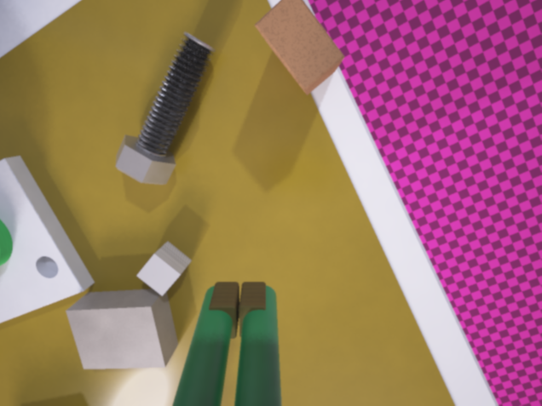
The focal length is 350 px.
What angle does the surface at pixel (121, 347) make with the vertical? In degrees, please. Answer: 90
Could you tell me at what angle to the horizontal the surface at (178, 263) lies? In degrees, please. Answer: 90
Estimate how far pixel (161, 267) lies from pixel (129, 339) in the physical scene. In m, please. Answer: 0.061
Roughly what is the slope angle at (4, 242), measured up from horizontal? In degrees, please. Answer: 90
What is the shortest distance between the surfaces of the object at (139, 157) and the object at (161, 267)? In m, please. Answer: 0.045
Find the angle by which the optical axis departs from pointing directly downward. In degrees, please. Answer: 17
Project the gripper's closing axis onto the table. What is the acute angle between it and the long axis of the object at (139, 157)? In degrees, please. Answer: 60
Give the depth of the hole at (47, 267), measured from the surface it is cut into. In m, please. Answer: 0.009
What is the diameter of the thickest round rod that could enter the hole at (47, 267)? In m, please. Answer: 0.017
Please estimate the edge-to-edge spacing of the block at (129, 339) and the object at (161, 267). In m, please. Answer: 0.010
